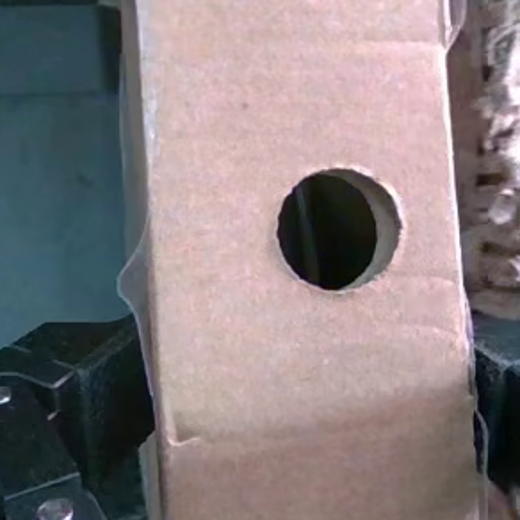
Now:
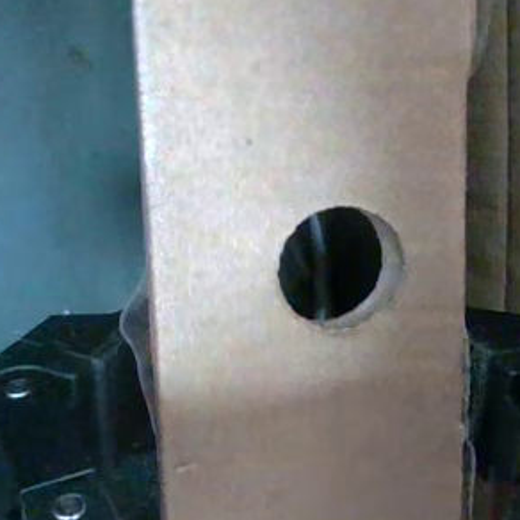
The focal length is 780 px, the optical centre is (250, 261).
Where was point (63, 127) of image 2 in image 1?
[71, 227]
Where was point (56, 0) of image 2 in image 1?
[67, 147]
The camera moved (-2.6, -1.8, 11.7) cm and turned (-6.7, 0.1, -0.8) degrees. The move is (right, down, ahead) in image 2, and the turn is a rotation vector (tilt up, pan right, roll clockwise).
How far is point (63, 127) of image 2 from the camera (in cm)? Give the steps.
Match in image 1: (71, 227)
Lens distortion: small
Corrected for the turn = (71, 227) rotated by (6.7, -0.1, 0.8) degrees = (69, 132)
Disparity in x = 69 - 63 = 6 px, too small to triangulate
Estimated depth ≈ 23.2 cm
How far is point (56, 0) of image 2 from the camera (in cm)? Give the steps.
Match in image 1: (67, 147)
Lens distortion: small
Corrected for the turn = (67, 147) rotated by (6.7, -0.1, 0.8) degrees = (63, 49)
Disparity in y = 49 - 0 = 49 px
Pixels from centre = 49 - 261 = -212 px
Depth = (focal length × move down - pixels from centre × move ahead) / disparity = (780 × (-1.8) - (-212) × 11.7) / 49 = (-1404 - (-2480.4)) / 49 = 1076.4 / 49 = 22.0 cm
